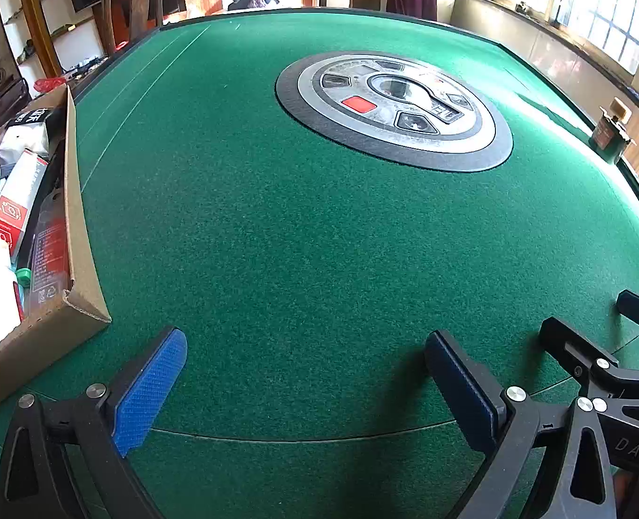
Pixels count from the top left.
distance camera the spot at (205, 129)
Measure in centimetres. Tell me briefly.
Answer:
Around 19.1cm.
Calculate the distance from the green felt tabletop at (285, 239) to the spot at (186, 28). Measure in centimetres. Tell me briefly.
Answer:
About 57.8cm.
please estimate depth for the spot at (165, 476)
Measure in centimetres. Tell me briefly.
Answer:
Close to 8.1cm.
the green felt tabletop at (285, 239) further than 20cm from cam
(yes/no)
Answer:
No
What depth does the camera see the spot at (363, 13) at? Measure in centimetres. Tell me briefly.
Answer:
Maybe 44.6cm.
From where this photo was taken, how far away is the spot at (421, 155)? Measure in centimetres. Tell me briefly.
Answer:
It's about 18.3cm away.
Would the spot at (186, 28) be farther from the viewpoint than the spot at (274, 87)? (yes/no)
Answer:
Yes
Estimate the real-world distance between the spot at (363, 13) and the spot at (421, 155). Measure in centimetres. Tell me briefly.
Answer:
My estimate is 52.4cm.
